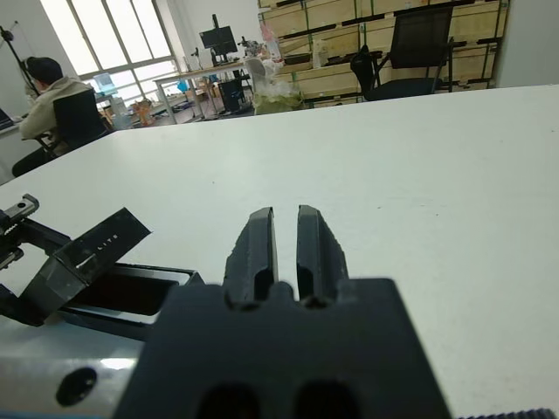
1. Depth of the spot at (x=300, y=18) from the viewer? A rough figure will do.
105 in
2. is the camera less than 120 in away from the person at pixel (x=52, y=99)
Yes
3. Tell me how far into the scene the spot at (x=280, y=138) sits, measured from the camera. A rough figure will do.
20 in
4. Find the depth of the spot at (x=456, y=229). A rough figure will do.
8 in
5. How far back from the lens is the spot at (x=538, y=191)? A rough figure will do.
9 in
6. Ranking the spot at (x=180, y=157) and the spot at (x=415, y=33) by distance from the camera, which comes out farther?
The spot at (x=415, y=33)
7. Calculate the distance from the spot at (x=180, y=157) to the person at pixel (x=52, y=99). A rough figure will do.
76 in
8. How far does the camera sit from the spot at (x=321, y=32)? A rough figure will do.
103 in
